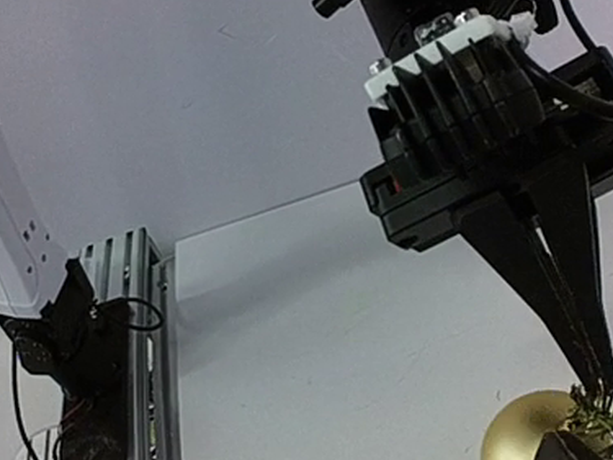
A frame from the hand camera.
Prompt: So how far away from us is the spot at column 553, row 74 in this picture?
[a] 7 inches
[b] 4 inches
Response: a

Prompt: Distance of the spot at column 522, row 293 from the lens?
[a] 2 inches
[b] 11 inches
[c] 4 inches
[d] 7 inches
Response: d

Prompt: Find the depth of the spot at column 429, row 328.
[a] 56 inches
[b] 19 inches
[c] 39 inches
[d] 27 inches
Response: b

